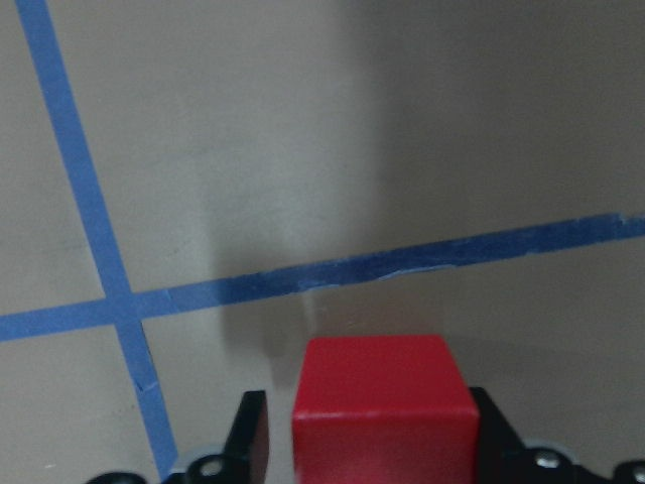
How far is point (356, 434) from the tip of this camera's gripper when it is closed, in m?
0.041

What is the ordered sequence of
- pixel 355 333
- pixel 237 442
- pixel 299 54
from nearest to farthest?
pixel 237 442 → pixel 299 54 → pixel 355 333

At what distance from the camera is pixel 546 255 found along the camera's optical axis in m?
0.159

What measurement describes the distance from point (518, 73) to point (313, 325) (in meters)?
0.107

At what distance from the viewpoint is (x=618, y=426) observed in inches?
6.81

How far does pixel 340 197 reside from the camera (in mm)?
157

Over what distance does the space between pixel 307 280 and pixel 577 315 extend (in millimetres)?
95

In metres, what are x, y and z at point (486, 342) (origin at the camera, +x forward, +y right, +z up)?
(0.167, 0.057, -0.035)

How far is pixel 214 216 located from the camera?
16.0cm

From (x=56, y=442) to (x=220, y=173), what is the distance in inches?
4.94

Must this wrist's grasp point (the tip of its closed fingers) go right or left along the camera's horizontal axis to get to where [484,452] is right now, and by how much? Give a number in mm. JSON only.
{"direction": "right", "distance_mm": 25}

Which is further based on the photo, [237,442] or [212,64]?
[212,64]

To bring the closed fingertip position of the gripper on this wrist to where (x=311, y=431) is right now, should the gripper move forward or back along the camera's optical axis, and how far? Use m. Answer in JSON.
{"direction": "back", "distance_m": 0.041}

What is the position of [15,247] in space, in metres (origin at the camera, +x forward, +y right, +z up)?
(0.165, -0.109, -0.001)

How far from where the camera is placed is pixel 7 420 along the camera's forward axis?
0.181 m

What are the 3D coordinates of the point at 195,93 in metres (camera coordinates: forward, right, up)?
(0.151, -0.042, 0.049)

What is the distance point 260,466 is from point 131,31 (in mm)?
133

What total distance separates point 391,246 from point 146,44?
103 millimetres

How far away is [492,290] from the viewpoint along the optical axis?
16.2 centimetres

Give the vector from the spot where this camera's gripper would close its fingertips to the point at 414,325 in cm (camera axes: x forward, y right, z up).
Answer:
(0.6, 1.9, 2.9)

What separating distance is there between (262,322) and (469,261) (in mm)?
76

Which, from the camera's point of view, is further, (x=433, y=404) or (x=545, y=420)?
(x=545, y=420)

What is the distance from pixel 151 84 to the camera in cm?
15.1

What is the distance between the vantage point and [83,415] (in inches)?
7.05

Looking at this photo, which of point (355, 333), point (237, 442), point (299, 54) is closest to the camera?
point (237, 442)

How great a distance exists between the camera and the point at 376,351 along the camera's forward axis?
154 millimetres
